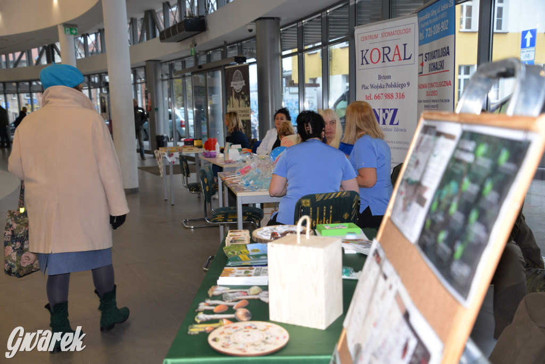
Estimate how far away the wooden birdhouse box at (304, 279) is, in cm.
117.6
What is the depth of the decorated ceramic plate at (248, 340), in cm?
114.5
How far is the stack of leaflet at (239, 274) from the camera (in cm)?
152.3
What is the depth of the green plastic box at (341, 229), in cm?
201.0
